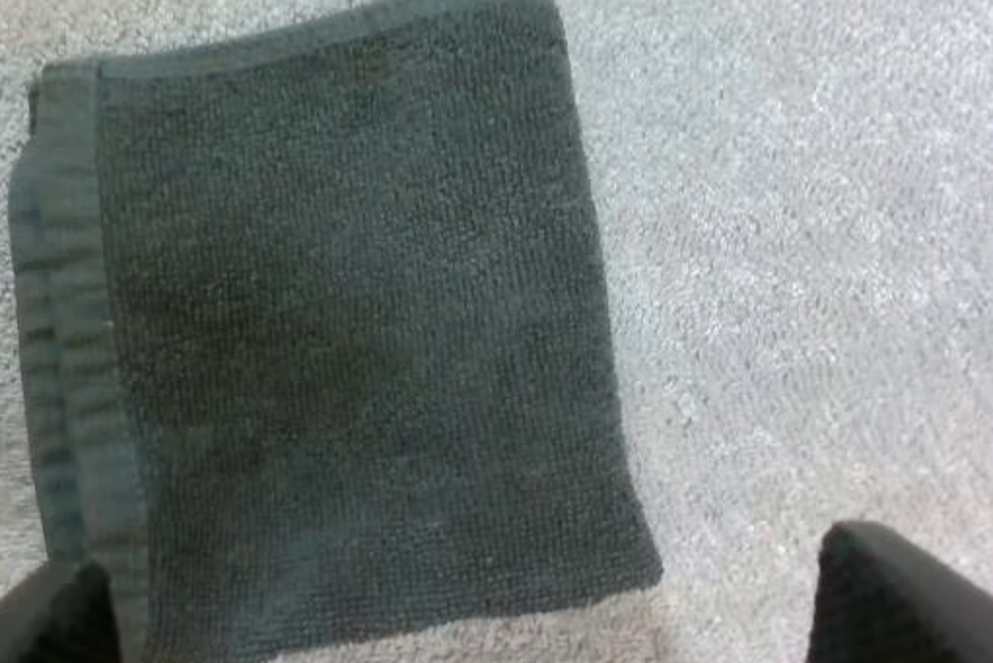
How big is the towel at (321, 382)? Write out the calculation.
Actual size ≈ 15.3 cm
Edge pixels: (259, 37), (367, 635)
Size in pixels = √((367 - 259)² + (635 - 37)²) = 608 px
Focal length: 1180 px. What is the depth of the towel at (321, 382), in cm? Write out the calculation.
Distance = focal length × actual size / size in pixels = 1180 × 15.3 / 608 = 29.7 cm
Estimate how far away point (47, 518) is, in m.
0.30
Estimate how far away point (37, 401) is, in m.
0.30
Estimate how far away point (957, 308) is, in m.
0.32
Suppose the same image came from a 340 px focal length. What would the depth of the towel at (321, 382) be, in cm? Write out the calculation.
Distance = focal length × actual size / size in pixels = 340 × 15.3 / 608 = 8.6 cm
